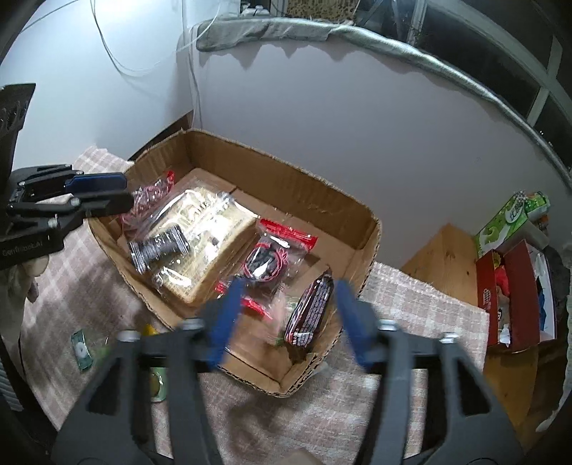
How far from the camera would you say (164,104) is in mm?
542

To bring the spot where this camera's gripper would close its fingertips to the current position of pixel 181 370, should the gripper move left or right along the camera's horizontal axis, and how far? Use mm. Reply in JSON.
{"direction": "left", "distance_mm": 34}

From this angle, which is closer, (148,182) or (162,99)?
(148,182)

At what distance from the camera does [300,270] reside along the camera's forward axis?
0.684 ft

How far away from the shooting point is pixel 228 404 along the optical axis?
13.7cm

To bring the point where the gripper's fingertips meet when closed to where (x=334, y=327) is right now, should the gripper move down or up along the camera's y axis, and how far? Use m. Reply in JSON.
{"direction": "down", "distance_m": 0.032}

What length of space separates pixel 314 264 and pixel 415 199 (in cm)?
54.8

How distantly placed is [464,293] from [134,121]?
1.066 meters

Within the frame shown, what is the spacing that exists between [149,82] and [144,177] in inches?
18.44

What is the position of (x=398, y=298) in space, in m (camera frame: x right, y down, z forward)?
(0.118, 0.076, 0.204)

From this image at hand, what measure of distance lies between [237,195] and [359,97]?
41.5 cm

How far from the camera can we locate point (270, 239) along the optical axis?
192 mm

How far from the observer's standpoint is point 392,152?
52.5 cm

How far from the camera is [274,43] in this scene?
41.7 cm

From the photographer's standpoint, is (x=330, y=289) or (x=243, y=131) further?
(x=243, y=131)

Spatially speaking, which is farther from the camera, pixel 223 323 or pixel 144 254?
pixel 144 254

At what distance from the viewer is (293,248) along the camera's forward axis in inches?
7.53

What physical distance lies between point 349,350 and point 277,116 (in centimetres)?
60.5

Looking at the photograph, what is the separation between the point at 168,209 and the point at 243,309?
0.391ft

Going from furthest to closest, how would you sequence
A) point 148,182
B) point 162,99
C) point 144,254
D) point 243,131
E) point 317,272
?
point 243,131
point 162,99
point 148,182
point 317,272
point 144,254

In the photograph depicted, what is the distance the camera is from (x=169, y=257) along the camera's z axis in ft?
0.561

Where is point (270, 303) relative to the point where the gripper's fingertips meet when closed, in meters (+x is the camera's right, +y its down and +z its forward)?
(-0.015, 0.028, 0.046)

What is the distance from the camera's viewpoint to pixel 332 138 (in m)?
0.575

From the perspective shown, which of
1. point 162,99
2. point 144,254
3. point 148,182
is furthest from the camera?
point 162,99

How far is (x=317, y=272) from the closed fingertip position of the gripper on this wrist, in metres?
0.085

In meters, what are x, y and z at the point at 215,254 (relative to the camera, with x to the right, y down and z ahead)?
(-0.062, 0.025, 0.183)

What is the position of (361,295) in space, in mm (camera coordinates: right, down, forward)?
(75, 70, 205)
